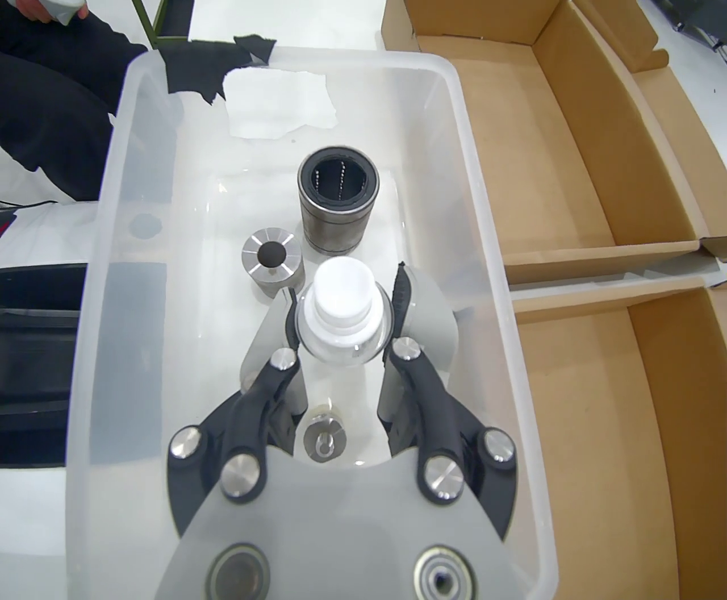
In camera coordinates, the small metal fitting @ (x=323, y=438) has a depth of 15.0 cm.
The real-world distance between the spot at pixel (x=318, y=391) and the small metal fitting @ (x=323, y=438) is approximately 5.4 cm.
Seen from the camera, the spot at pixel (x=318, y=391) lies at a depth of 20.3 cm.
